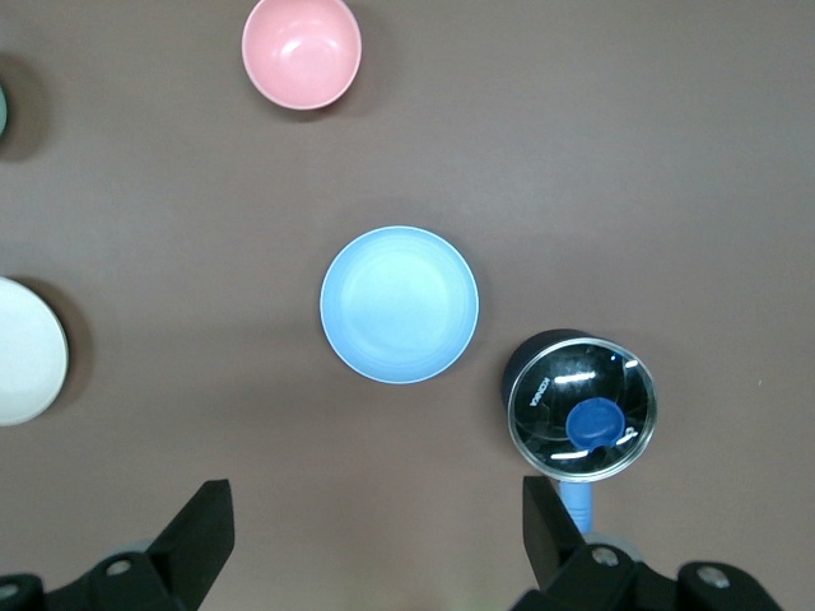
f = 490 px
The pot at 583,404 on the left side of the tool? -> No.
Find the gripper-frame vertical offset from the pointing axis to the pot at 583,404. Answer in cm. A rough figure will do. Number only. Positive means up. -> -9
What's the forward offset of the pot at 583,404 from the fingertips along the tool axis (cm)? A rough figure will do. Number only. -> 38
